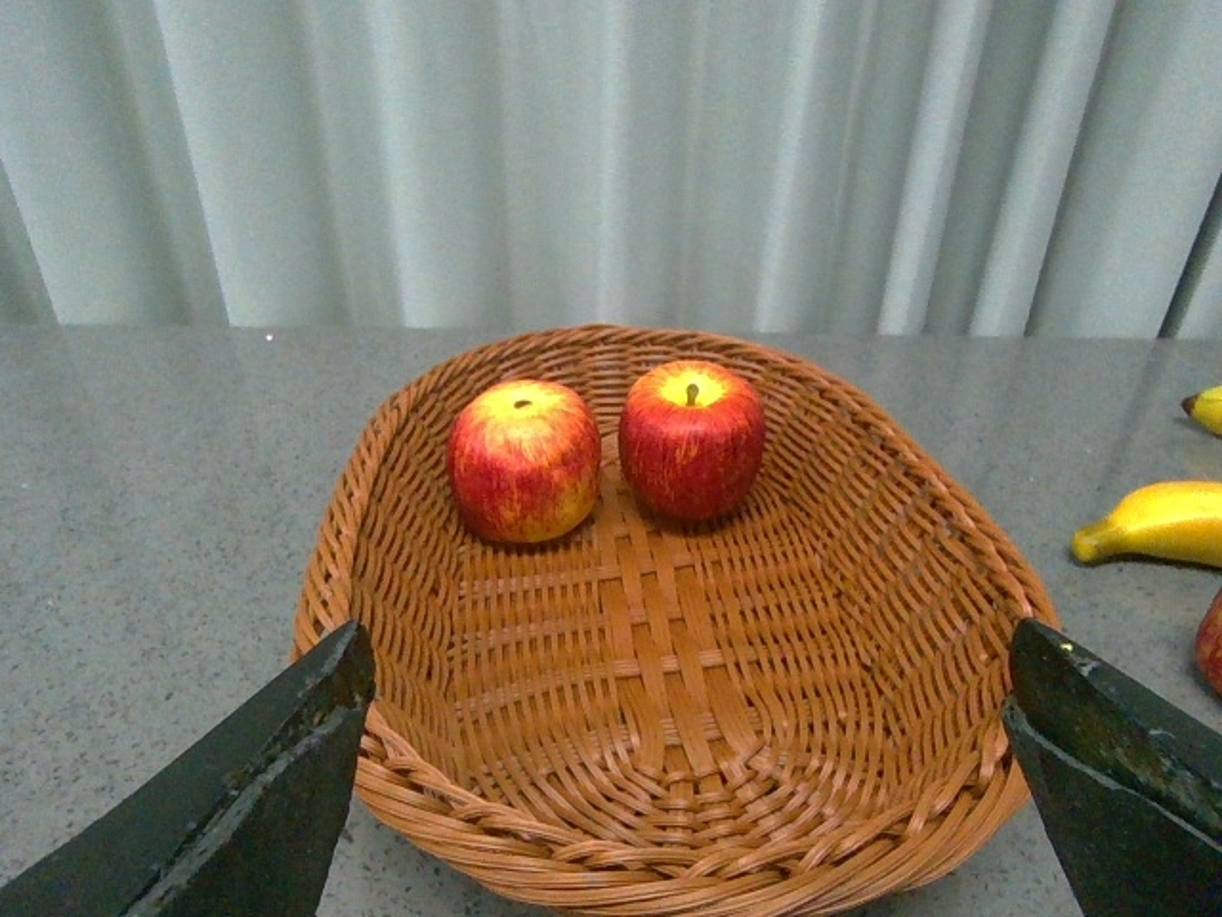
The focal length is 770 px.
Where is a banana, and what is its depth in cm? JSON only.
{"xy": [1169, 520], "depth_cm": 36.0}
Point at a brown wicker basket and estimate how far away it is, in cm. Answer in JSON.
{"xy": [642, 715], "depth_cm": 26.6}
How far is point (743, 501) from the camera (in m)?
0.378
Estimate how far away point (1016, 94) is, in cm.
58.1
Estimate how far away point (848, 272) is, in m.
0.653
